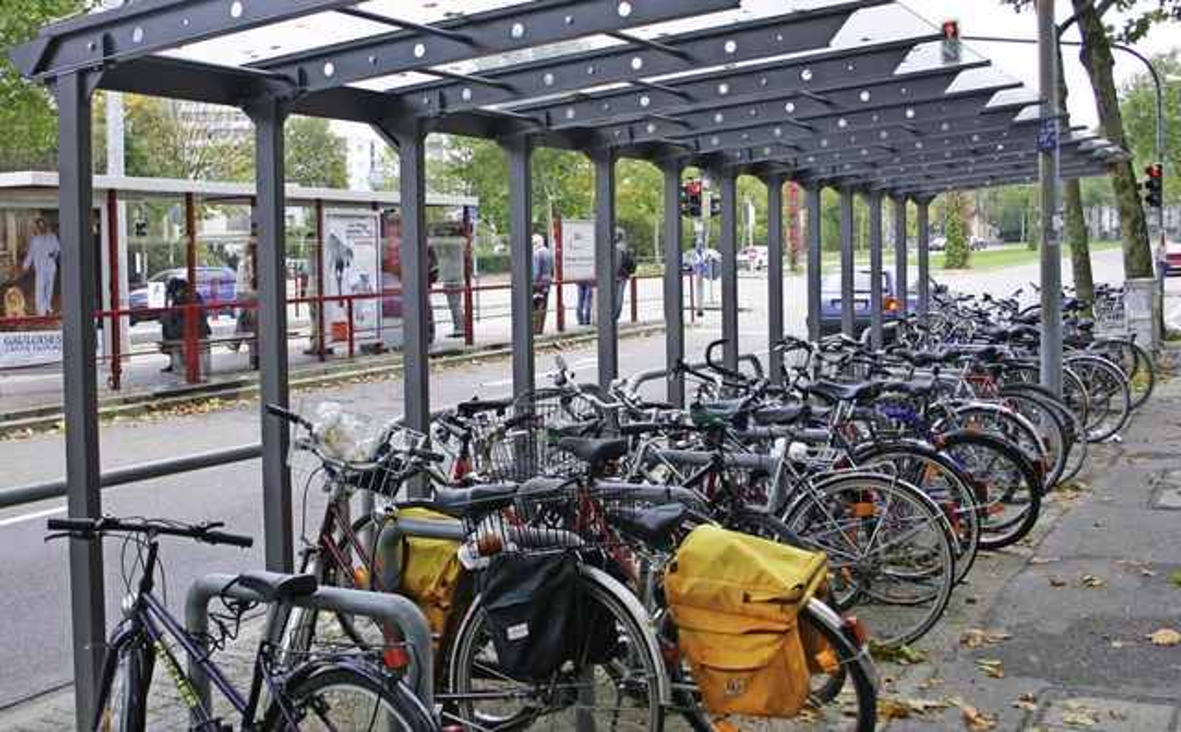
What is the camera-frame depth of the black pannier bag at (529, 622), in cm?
385.7
